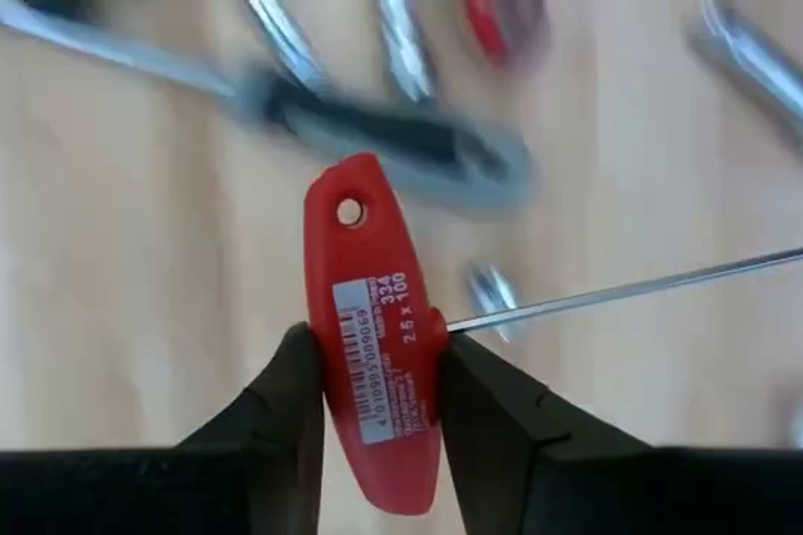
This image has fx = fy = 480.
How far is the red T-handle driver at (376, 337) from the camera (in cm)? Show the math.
True size ≈ 2.5 cm
Opposite edges: (322, 350), (443, 322)
Size in the image = √((443 - 322)² + (350 - 322)²) = 124 px
Distance = focal length × true size / size in the image = 480 × 2.5 / 124 = 9.7 cm
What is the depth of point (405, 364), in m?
0.095
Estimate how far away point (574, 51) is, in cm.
16.8
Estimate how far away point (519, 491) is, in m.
0.064
